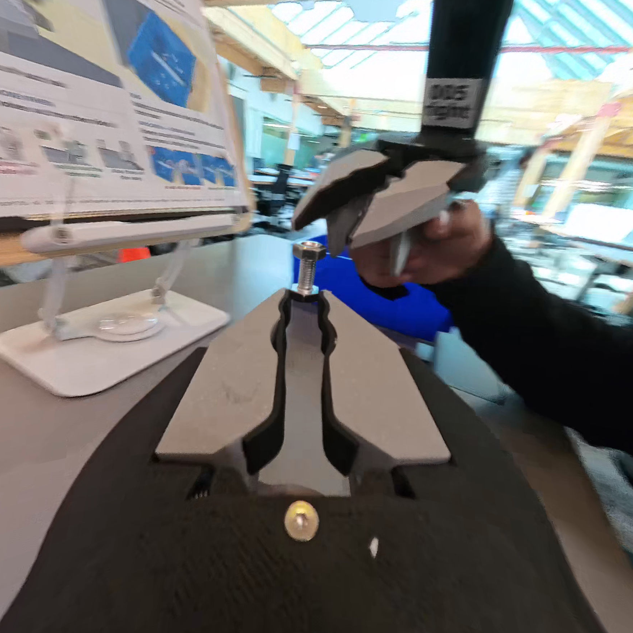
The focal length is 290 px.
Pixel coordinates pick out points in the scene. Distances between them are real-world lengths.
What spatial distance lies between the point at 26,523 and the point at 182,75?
42.4 centimetres

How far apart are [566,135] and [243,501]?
7.409 m

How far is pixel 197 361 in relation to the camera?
8.7 centimetres

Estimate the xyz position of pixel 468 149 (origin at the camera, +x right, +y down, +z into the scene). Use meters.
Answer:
(0.093, -0.104, 0.186)

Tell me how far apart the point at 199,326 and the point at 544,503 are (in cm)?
41.2

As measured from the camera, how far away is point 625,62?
14.720 feet

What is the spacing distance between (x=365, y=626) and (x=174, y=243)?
11.665ft

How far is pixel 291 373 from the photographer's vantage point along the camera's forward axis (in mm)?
351

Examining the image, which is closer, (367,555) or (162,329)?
(367,555)

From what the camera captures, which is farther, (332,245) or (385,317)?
(385,317)

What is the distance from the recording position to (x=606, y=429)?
1.016 ft

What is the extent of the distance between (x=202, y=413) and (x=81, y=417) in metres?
0.254

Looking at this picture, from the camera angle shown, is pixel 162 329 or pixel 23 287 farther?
pixel 23 287

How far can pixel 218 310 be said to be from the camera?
449 mm

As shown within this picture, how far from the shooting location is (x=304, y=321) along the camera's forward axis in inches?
18.80

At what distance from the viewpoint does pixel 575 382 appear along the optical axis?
30.8cm

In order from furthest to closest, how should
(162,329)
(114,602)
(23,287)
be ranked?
(23,287)
(162,329)
(114,602)

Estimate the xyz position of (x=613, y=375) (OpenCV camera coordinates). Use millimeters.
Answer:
(288, 57, 298)

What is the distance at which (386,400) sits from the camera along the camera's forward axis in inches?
3.06

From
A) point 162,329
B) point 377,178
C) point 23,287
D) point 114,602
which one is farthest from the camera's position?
point 23,287

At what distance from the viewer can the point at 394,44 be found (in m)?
5.049

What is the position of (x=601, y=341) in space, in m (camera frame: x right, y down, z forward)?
(0.279, 0.024, 0.301)

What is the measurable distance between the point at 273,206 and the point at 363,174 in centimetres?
405.9
